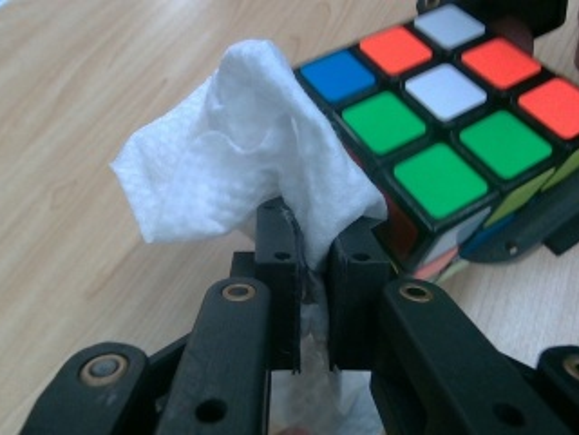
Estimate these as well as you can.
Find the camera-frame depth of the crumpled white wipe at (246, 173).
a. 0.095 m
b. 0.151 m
a
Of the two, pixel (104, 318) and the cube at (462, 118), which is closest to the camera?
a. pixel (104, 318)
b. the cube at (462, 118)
b
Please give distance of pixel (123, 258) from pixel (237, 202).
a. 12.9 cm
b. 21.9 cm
a
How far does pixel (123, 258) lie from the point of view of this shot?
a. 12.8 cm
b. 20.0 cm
b
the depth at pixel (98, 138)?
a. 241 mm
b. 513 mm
a
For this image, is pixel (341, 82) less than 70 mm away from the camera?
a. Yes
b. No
b
